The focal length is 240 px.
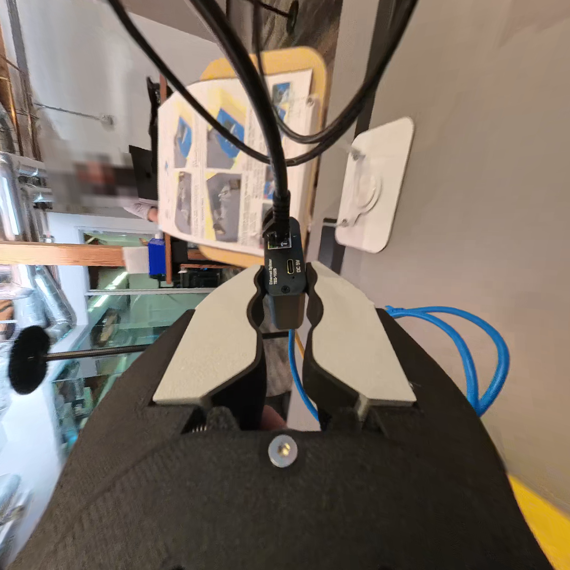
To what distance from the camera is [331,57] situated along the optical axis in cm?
181.2

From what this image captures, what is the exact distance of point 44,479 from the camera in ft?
9.313

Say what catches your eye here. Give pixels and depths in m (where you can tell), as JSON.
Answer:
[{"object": "small black switch", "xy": [285, 290], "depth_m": 0.117}, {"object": "printed sheet", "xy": [234, 160], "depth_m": 0.428}, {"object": "black ethernet cord", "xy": [279, 172]}, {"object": "blue ethernet cord", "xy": [475, 348]}, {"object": "grey table", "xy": [478, 215], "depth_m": 0.304}]

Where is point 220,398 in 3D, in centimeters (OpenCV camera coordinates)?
(-1.7, 3.0, 6.4)

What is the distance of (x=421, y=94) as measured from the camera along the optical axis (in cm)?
37.4

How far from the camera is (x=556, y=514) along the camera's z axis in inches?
9.13

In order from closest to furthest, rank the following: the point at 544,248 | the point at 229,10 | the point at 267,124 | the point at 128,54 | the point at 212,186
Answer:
1. the point at 267,124
2. the point at 544,248
3. the point at 212,186
4. the point at 128,54
5. the point at 229,10

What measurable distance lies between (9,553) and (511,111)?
5.655 metres

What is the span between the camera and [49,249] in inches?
85.98

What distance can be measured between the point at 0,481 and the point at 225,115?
4.390 meters

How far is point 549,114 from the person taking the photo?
24.3 cm

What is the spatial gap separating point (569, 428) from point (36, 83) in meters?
5.362

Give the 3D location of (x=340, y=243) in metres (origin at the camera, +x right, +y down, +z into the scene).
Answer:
(0.132, -0.099, 0.574)

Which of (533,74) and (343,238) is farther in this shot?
(343,238)

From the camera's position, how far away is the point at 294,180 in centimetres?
38.6

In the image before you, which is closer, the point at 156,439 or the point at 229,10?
the point at 156,439

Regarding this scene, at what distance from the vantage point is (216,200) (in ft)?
1.515

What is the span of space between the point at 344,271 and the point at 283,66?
386mm
